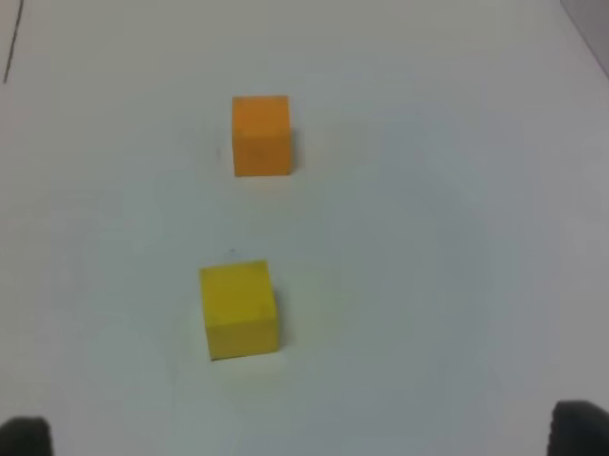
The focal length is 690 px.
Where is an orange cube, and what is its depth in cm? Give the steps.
Location: (260, 135)
Edges: (262, 97), (262, 175)
Apparent span = 175 - 97 = 78 px
Real span ≈ 5.5 cm
Depth = focal length * real span / apparent span = 690 * 5.5 / 78 = 48.7 cm
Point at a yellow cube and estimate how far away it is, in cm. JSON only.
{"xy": [240, 308], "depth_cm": 38.2}
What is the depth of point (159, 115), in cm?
54.7
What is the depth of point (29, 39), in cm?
60.6
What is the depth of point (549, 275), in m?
0.452
